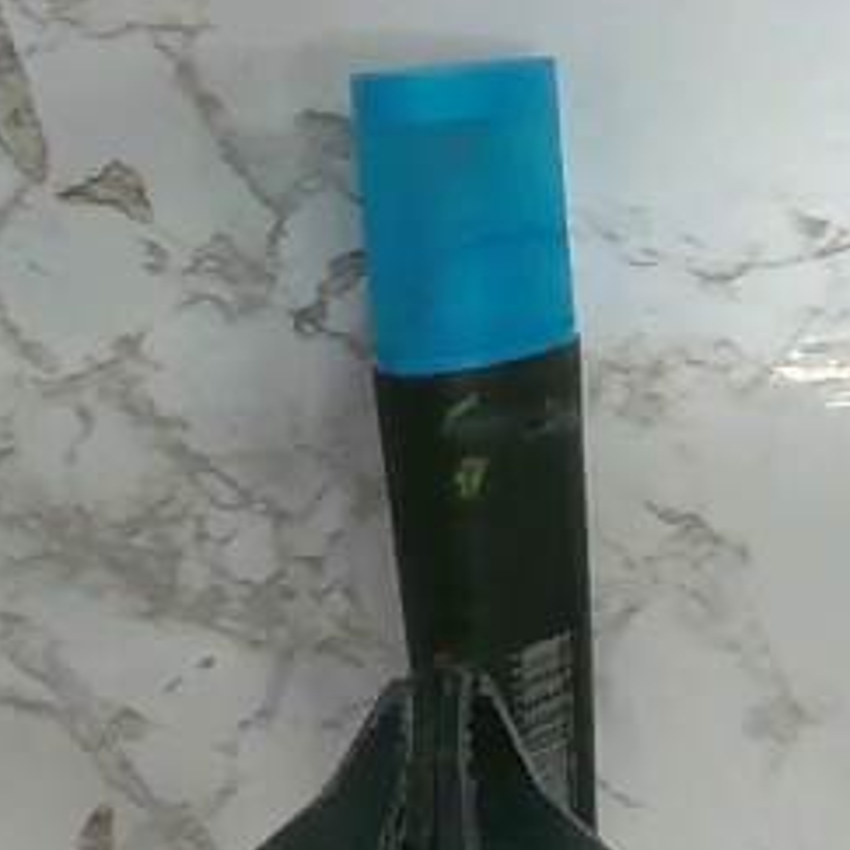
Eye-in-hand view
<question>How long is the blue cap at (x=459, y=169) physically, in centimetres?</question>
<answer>3 cm.</answer>
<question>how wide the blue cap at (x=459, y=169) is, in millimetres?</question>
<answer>22 mm.</answer>
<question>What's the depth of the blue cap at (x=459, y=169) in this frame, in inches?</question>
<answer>6 in.</answer>
